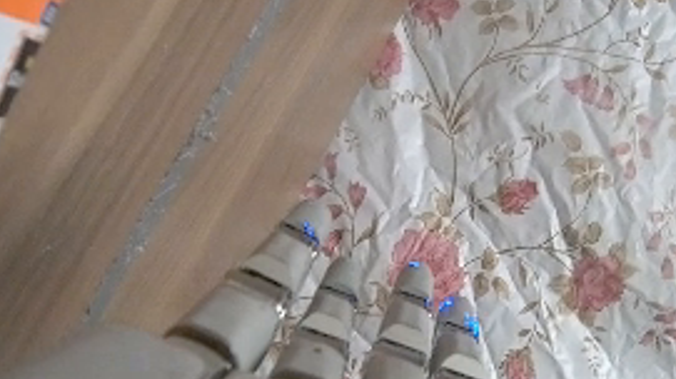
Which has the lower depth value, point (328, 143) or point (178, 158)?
That's point (178, 158).
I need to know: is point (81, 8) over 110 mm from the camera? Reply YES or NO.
YES
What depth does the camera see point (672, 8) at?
Roughly 559 mm.
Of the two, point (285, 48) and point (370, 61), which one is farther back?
It's point (370, 61).
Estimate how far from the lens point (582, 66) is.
Looks like 555 mm.
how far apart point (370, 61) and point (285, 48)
The distance is about 217 mm.
